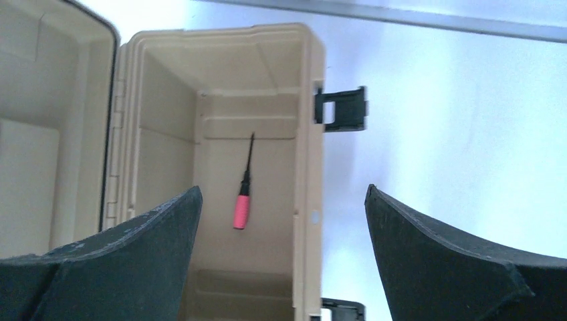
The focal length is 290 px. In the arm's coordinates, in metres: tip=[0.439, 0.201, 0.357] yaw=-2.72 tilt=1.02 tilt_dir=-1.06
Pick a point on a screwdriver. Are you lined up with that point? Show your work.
Screwdriver: pixel (243, 200)
Where the gripper would land if it went straight down: (304, 195)
Offset right in the picture ~ -0.111 m
Offset up in the picture ~ -0.007 m
Picture right, in the arm's axes = (cos(yaw), sin(yaw)) = (cos(-2.72), sin(-2.72)) = (-0.912, -0.409)
Picture up, in the arm's axes = (-sin(yaw), cos(yaw)) = (0.409, -0.912)
Move = offset right * picture right + offset up * picture up = -0.111 * (-0.912, -0.409) + (-0.007) * (0.409, -0.912) = (0.098, 0.052) m
Goal = tip + move = (0.439, 0.201) + (0.098, 0.052) = (0.537, 0.253) m
Distance to move = sqrt(0.098**2 + 0.052**2) = 0.111 m
Lined up (within 0.02 m)? 0.111 >= 0.02, so no
